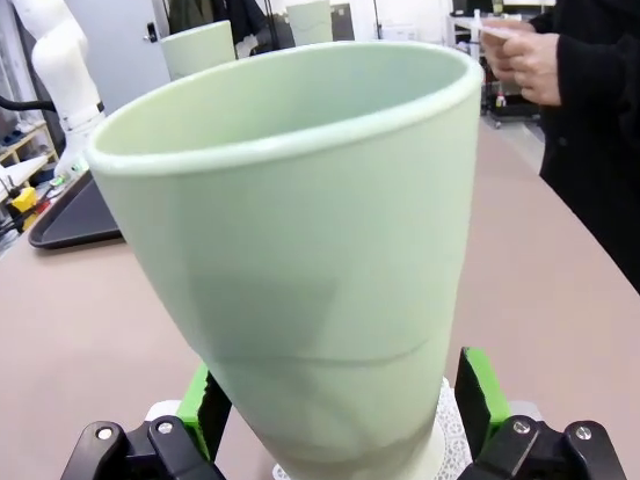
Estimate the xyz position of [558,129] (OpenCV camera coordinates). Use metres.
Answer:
(0.317, -0.148, 0.486)

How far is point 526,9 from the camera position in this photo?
2512 mm

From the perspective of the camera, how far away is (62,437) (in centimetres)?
19.8

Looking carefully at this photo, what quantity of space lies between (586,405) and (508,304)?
3.18 inches

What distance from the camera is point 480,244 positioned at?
0.28 metres

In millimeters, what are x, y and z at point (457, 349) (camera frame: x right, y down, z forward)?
(73, 59, 213)

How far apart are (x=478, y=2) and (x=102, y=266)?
4.63 meters

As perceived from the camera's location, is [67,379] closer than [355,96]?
No

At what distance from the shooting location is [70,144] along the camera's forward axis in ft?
2.79

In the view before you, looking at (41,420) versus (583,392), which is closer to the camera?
(583,392)

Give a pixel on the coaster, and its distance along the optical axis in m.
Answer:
(455,458), 0.159 m

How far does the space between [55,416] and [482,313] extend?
0.887 feet

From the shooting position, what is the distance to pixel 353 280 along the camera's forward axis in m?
0.06

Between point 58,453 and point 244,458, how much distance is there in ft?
0.39

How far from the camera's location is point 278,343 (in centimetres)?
7.1

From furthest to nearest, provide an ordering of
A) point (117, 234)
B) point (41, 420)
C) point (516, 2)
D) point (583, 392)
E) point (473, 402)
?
point (516, 2) > point (117, 234) > point (41, 420) > point (583, 392) > point (473, 402)

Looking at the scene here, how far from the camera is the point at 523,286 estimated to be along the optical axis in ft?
0.78

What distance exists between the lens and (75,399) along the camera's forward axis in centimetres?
22.2
